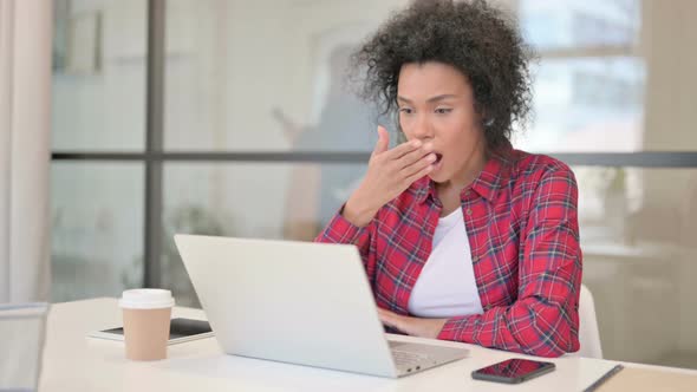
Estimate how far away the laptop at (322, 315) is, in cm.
115.7
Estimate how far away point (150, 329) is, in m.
1.239
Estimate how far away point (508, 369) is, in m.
1.171
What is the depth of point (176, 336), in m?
1.454
